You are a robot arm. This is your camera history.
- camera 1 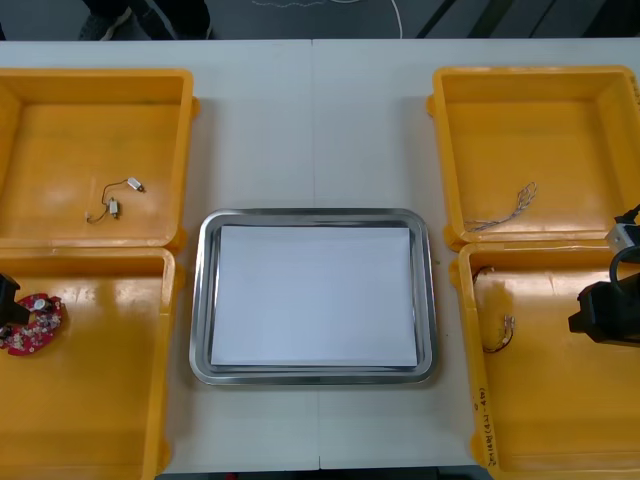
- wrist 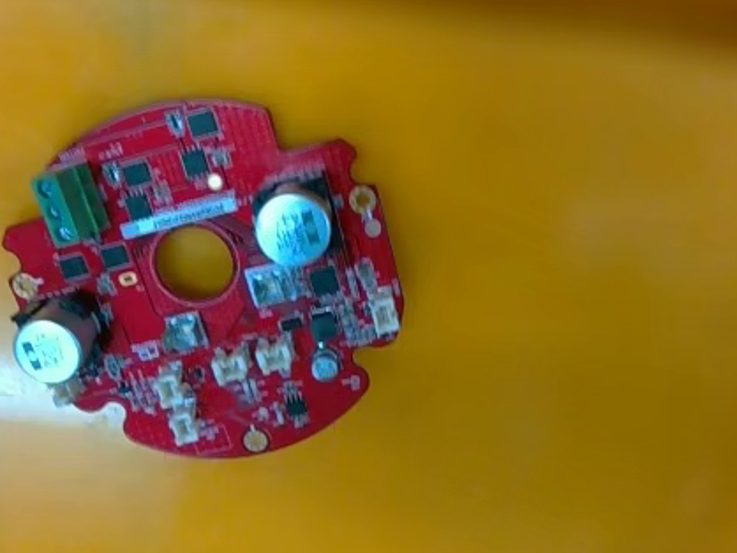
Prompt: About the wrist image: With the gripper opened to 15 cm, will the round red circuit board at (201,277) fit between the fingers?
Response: Yep

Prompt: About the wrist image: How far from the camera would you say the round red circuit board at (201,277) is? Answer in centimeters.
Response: 16.9 cm

